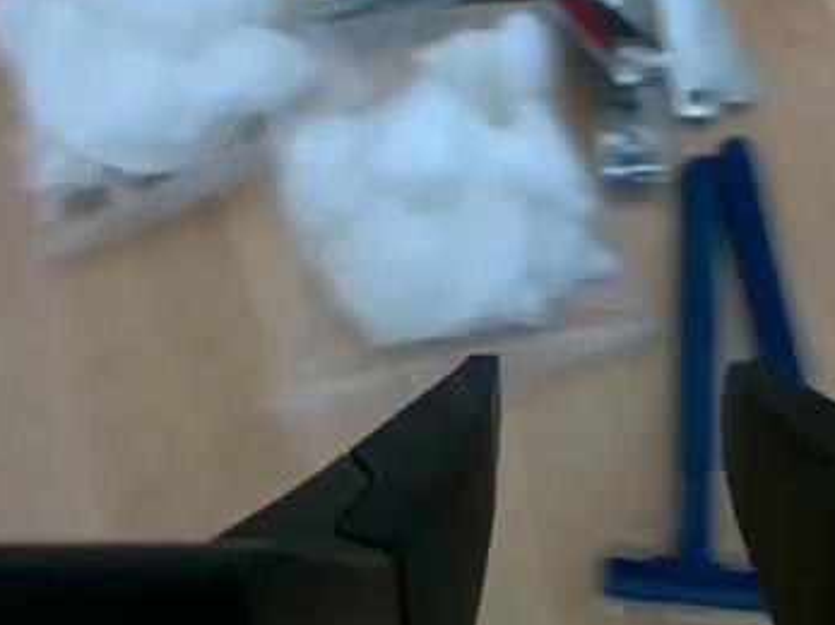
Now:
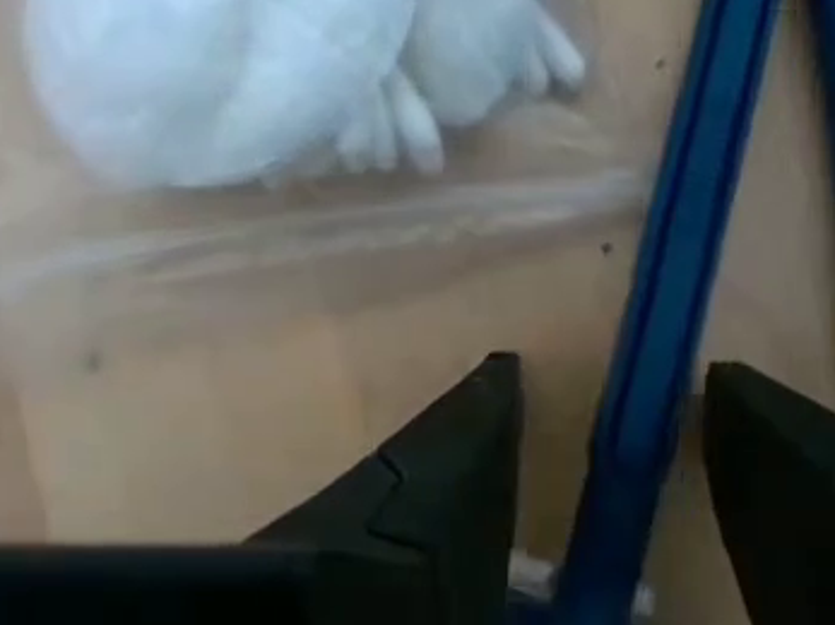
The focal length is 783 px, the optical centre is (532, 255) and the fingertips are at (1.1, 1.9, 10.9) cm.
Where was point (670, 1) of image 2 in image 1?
[657, 226]
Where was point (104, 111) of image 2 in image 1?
[383, 303]
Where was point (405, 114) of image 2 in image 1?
[529, 296]
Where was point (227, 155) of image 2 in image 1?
[445, 320]
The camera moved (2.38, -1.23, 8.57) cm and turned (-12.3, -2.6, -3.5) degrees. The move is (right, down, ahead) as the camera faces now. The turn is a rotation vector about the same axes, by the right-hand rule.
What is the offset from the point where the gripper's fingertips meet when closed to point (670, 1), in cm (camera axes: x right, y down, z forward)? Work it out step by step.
In image 1: (657, 226)
Lens distortion: small
Without the rotation = (657, 226) rotated by (12.3, 2.6, 3.5) degrees = (705, 62)
Shift in y = 62 − 1 = 61 px
Pixels from centre = 62 − 255 = -193 px
Depth = (focal length × move down − pixels from centre × move ahead) / shift = (783 × (-1.23) − (-193) × 8.57) / 61 = (-963.09 − (-1654.01)) / 61 = 690.92 / 61 = 11.3 cm
Right of the camera = (x − centre x) × depth / focal length = (670 − 532) × 11.3 / 783 = 2.0 cm
Down from the camera = (y − centre y) × depth / focal length = (1 − 255) × 11.3 / 783 = -3.7 cm
From the fingertips = (right, down, depth) − fingertips = (2.0, -3.7, 11.3) − (1.1, 1.9, 10.9) = (0.9, -5.6, 0.4) cm
Would closing now pinch that exact spot? no
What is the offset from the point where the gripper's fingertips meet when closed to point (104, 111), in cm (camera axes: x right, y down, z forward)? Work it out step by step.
In image 1: (383, 303)
Lens distortion: small
Without the rotation = (383, 303) rotated by (12.3, 2.6, 3.5) degrees = (421, 126)
Shift in x = 421 − 104 = 317 px
Pixels from centre = 421 − 532 = -111 px
Depth = (focal length × move right − pixels from centre × move ahead) / shift = (783 × 2.38 − (-111) × 8.57) / 317 = (1863.54 − (-951.27)) / 317 = 2814.81 / 317 = 8.9 cm
Right of the camera = (x − centre x) × depth / focal length = (104 − 532) × 8.9 / 783 = -4.9 cm
Down from the camera = (y − centre y) × depth / focal length = (111 − 255) × 8.9 / 783 = -1.6 cm
From the fingertips = (right, down, depth) − fingertips = (-4.9, -1.6, 8.9) − (1.1, 1.9, 10.9) = (-6.0, -3.5, -2.0) cm
Would closing now pinch that exact spot? no
